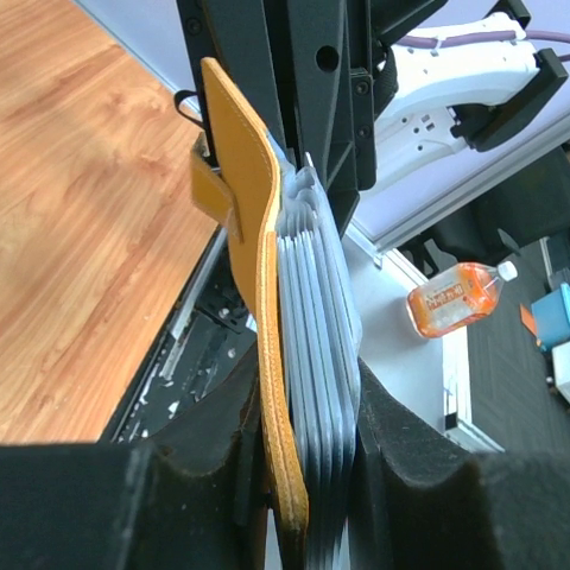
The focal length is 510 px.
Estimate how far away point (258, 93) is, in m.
0.172
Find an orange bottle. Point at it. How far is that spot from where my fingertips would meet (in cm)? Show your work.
Where the fingertips would meet: at (313, 354), depth: about 14.9 cm
Orange bottle: at (455, 299), depth: about 90.4 cm
Ahead = object depth - fingertip depth = 90.4 - 14.9 = 75.5 cm
Right of the fingertips: about 24.7 cm
Down from the fingertips: about -0.2 cm
Straight-line distance = sqrt(ahead^2 + right^2 + down^2) = sqrt(75.5^2 + 24.7^2 + (-0.2)^2) = 79.4 cm
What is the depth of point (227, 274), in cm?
67.4
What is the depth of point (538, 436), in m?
3.290
